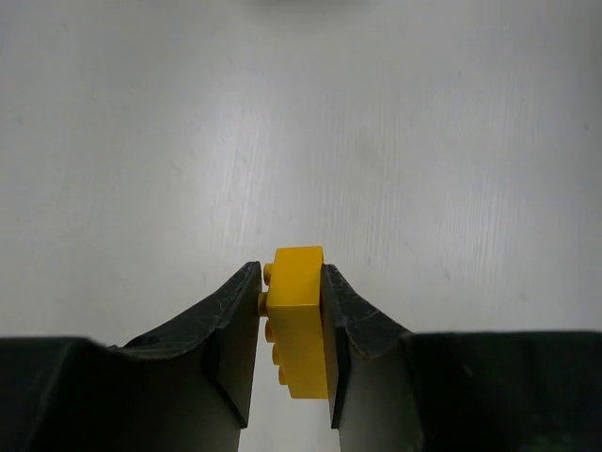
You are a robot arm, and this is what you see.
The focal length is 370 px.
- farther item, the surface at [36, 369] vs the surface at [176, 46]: The surface at [176, 46]
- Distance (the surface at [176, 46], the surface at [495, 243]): 31.7 centimeters
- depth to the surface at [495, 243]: 29.2 centimeters
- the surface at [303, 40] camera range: 31.7 centimeters
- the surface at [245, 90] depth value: 31.4 centimeters
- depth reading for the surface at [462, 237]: 29.4 centimeters
